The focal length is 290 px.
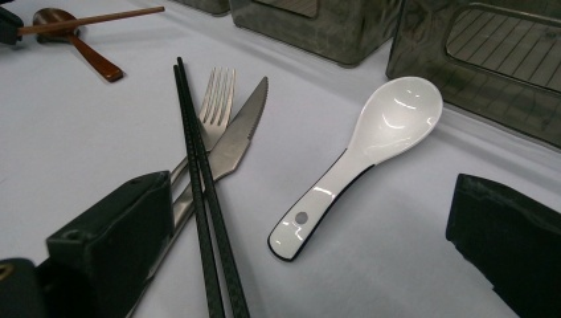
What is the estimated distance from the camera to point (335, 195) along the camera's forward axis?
14.3 cm

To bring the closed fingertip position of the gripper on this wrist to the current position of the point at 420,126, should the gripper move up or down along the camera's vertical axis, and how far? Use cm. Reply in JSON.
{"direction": "up", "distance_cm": 2.5}

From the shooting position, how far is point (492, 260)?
7.4 cm

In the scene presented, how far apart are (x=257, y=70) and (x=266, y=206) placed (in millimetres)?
130

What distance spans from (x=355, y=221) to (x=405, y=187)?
35 mm

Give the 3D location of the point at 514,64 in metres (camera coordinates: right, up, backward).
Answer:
(0.173, 0.070, -0.211)

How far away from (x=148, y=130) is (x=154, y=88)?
53mm

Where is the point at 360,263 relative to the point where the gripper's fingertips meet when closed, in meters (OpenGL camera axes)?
(0.028, -0.041, -0.018)

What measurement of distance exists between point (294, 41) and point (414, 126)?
0.446 ft

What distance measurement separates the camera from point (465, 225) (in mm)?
82

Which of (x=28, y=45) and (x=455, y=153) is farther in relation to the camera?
(x=28, y=45)

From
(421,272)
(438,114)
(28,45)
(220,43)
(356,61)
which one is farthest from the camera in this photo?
(28,45)

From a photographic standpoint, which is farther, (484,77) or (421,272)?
(484,77)

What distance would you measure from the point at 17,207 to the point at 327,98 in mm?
207

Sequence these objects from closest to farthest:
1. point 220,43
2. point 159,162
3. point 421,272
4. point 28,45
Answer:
point 421,272 → point 159,162 → point 220,43 → point 28,45

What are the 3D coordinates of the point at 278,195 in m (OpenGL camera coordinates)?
(-0.001, -0.020, -0.158)

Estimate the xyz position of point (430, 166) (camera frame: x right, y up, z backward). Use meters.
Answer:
(0.084, -0.004, -0.161)

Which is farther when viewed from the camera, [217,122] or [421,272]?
[217,122]

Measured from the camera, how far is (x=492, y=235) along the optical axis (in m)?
0.074

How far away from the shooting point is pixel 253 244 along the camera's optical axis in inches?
5.57

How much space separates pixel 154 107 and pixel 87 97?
0.226ft

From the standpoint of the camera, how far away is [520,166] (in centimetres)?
15.5

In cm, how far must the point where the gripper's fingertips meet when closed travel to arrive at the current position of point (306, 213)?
3.6

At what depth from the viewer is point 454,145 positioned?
16.9 cm

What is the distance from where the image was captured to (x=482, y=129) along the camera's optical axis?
174 mm

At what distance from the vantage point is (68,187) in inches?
6.99

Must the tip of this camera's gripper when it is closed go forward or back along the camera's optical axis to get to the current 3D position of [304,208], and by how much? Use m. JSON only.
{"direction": "forward", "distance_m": 0.029}
